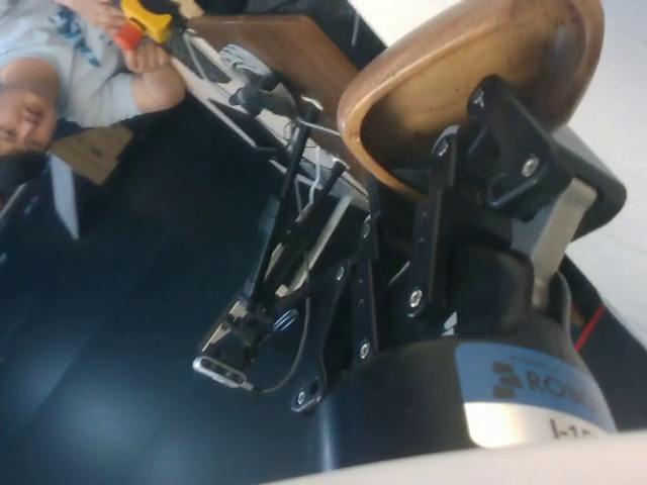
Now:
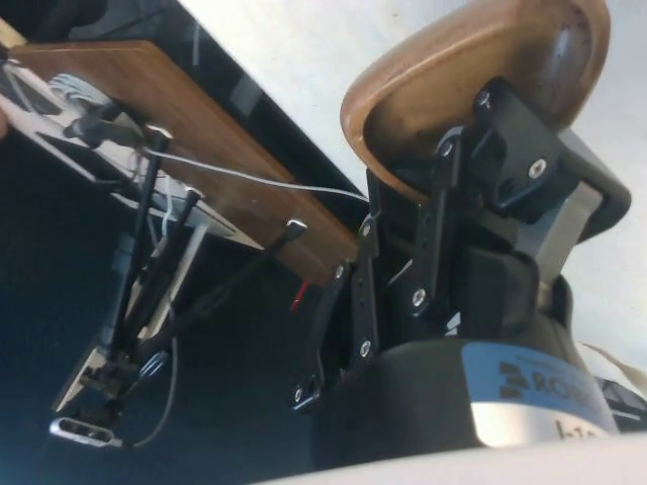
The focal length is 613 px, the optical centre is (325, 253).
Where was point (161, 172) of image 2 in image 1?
[311, 142]
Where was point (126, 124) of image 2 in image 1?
[282, 95]
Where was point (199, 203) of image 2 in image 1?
[345, 174]
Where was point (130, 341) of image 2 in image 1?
[268, 296]
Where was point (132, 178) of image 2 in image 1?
[287, 146]
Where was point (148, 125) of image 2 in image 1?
[302, 97]
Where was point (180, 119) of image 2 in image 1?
[330, 92]
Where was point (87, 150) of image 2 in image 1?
[249, 117]
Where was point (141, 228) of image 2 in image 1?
[286, 193]
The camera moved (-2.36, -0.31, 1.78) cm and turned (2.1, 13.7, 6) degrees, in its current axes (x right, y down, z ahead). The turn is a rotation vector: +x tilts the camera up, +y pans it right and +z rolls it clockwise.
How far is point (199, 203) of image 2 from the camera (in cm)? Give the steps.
Same point in image 1: (345, 174)
Lens distortion: small
With the camera's turn undone = (345, 174) rotated by (-2.1, -13.7, -6) degrees = (190, 201)
Disparity in x = 190 − 199 = -9 px, too small to triangulate
Depth ≈ 129.3 cm
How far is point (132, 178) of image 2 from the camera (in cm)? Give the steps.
Same point in image 1: (287, 146)
Lens distortion: small
With the camera's turn undone = (287, 146) rotated by (-2.1, -13.7, -6) degrees = (125, 177)
Disparity in x = 125 − 132 = -7 px, too small to triangulate
Depth ≈ 131.8 cm
